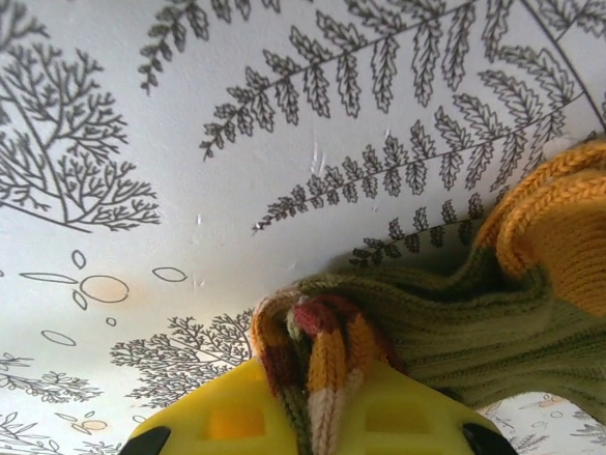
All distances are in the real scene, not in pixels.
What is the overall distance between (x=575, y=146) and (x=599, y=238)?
0.018 m

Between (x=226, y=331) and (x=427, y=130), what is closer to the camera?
(x=427, y=130)

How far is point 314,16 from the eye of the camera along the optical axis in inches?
1.96

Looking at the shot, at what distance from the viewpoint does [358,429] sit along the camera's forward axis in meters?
0.062

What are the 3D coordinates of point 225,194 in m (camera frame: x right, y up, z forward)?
(-0.013, 0.006, 0.068)

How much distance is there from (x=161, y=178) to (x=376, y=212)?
0.038 m

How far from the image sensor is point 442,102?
6.0 cm

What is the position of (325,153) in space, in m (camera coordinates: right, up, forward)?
(0.004, 0.012, 0.064)

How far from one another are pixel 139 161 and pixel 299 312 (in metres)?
0.039

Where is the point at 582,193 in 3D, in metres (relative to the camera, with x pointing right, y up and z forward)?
(0.047, 0.006, 0.066)

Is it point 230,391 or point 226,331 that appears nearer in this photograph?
point 230,391

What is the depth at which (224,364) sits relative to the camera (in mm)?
108

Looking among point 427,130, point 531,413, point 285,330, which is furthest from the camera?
point 531,413

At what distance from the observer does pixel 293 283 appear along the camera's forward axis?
0.283ft

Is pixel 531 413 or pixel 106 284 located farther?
pixel 531 413

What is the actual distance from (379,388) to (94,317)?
2.44 inches

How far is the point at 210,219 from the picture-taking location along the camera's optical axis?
2.81 inches

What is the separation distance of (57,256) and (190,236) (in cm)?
2.4

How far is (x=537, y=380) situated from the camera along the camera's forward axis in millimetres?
106

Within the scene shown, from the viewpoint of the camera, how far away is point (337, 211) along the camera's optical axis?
0.073 metres

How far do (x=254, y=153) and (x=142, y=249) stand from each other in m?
0.029

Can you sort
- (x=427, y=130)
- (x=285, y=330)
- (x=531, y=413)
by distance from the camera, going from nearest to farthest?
(x=427, y=130)
(x=285, y=330)
(x=531, y=413)

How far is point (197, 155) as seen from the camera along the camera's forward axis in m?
0.062
